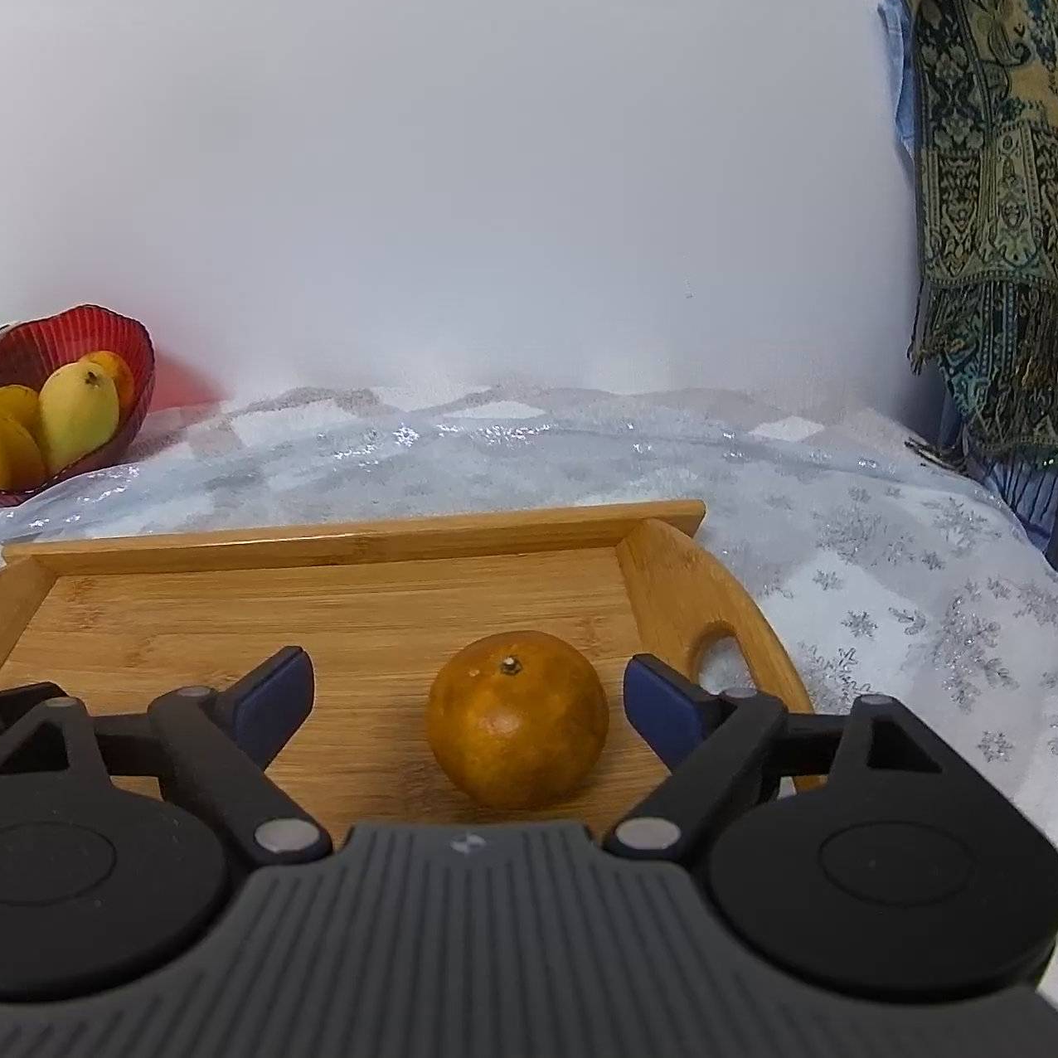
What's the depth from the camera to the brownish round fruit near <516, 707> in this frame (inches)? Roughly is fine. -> Looks like 6 in.
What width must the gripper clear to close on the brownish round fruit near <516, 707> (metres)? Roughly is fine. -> The brownish round fruit near <516, 707>: about 0.05 m.
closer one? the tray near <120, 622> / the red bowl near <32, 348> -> Closer: the tray
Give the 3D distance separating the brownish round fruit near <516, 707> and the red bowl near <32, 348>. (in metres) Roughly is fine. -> The distance is about 0.60 m.
